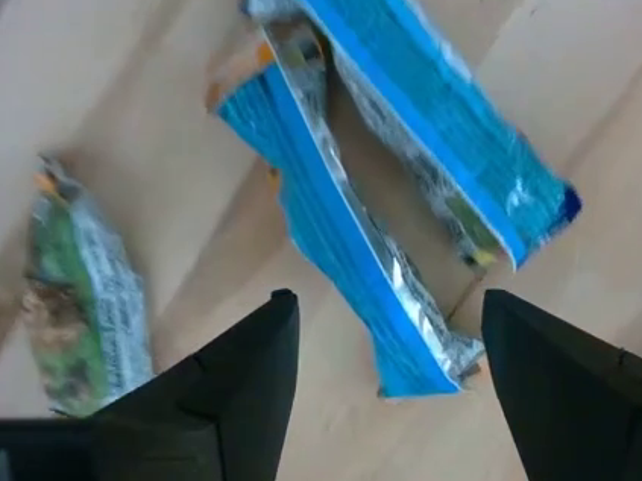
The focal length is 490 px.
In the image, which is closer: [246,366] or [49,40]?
[246,366]

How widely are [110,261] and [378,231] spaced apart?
0.085 m

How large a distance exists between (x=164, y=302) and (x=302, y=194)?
7.1 centimetres

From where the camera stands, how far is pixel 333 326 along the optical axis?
16.9cm

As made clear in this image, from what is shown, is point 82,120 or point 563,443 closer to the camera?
point 563,443

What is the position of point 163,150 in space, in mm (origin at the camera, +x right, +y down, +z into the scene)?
(-51, -29, 165)

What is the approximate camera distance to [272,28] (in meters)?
0.139

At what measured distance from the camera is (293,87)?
0.135 m

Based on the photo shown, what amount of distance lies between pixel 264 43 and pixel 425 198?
6.7 cm

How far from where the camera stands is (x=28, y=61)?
0.165 metres

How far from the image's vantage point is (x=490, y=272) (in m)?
0.159

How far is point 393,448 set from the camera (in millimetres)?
174

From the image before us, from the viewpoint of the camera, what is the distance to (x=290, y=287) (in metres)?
0.168

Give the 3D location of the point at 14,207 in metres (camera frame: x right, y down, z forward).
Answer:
(-0.104, -0.011, 0.175)

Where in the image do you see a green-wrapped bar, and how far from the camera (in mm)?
[85, 304], 161 mm

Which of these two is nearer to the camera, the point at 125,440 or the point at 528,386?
the point at 125,440

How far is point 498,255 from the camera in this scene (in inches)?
5.66

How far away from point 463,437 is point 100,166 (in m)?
0.154
